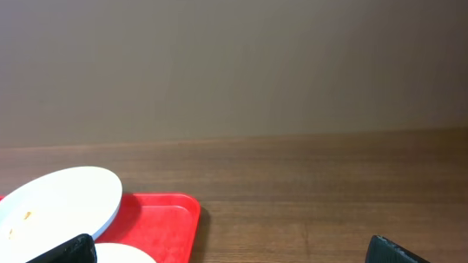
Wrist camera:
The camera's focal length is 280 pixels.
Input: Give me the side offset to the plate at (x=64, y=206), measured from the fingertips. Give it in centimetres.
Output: I'd say 25.0cm left.
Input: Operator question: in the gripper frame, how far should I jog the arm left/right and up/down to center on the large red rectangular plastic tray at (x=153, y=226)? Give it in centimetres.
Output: It's 10.5cm left and 18.4cm down in the gripper's frame.
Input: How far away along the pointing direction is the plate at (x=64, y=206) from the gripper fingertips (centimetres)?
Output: 26.7cm forward.
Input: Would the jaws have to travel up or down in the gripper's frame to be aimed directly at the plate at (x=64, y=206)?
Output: For pointing at the plate at (x=64, y=206), the required vertical shift in the tool frame is down.
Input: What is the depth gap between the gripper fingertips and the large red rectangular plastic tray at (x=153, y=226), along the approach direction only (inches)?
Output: Approx. 8.8in.
